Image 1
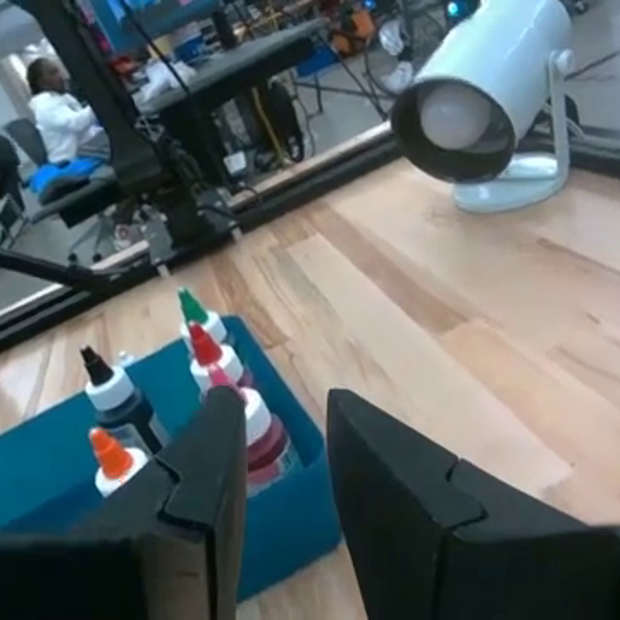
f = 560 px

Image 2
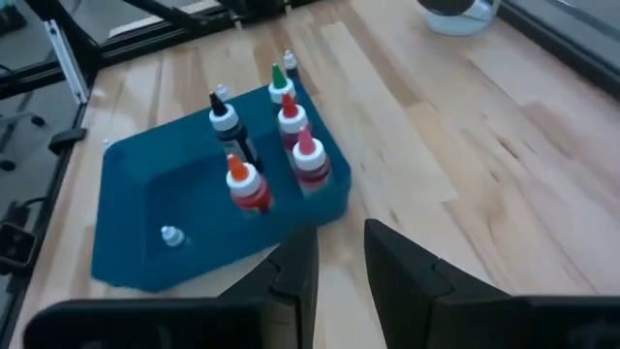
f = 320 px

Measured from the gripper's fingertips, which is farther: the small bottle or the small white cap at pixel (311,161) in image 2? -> small bottle
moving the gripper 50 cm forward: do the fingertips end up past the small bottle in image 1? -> Yes
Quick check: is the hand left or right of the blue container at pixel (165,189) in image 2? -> right
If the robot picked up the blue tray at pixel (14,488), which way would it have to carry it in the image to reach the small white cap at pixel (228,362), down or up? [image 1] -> up
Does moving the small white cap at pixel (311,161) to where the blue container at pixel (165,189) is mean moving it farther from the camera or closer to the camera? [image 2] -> farther
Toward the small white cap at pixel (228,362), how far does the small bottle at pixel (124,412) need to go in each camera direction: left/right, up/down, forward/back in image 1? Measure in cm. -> right by 6.4, up by 3.5, back by 4.5
